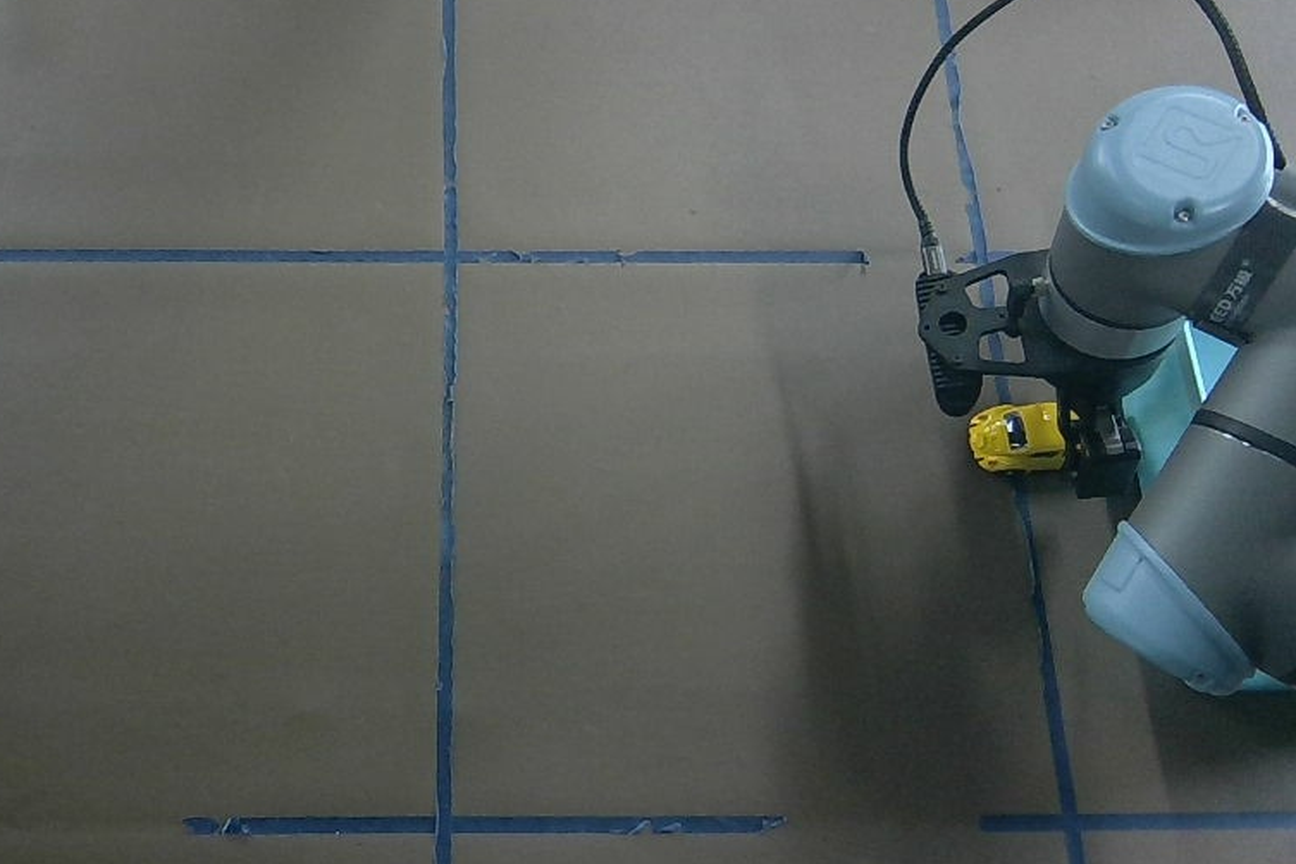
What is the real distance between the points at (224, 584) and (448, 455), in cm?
17.6
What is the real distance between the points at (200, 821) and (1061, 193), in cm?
77.2
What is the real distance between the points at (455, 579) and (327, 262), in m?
0.257
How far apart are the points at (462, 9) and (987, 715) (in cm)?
65.4
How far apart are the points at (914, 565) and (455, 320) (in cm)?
36.3
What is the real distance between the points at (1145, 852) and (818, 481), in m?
0.304
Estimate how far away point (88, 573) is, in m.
0.815
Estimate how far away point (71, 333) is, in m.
0.872
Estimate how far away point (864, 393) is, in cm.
86.3
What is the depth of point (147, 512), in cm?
82.7
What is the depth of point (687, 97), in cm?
94.8
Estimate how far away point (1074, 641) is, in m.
0.800
